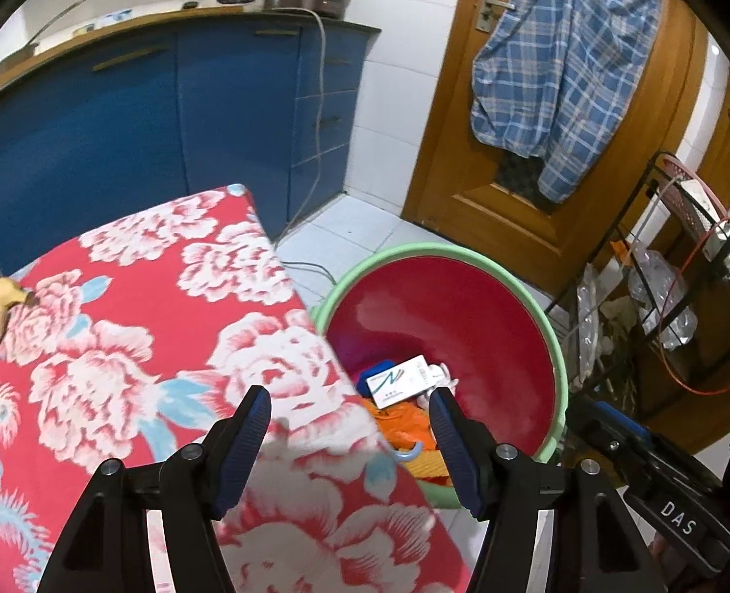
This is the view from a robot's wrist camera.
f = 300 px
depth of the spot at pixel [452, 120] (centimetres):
90.8
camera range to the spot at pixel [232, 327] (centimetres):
19.9
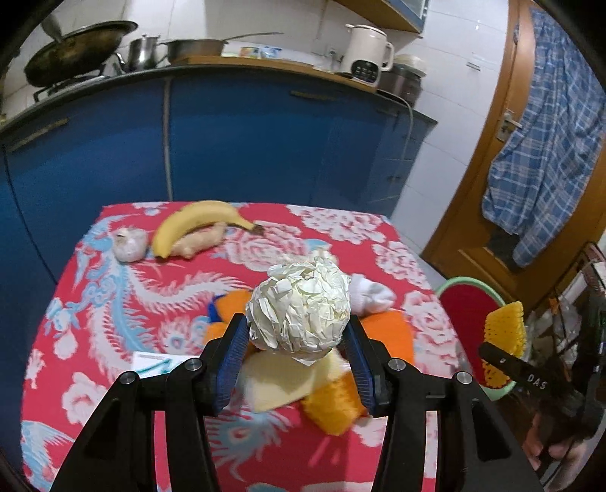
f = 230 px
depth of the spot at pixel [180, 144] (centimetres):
41.4
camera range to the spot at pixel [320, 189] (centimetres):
81.2
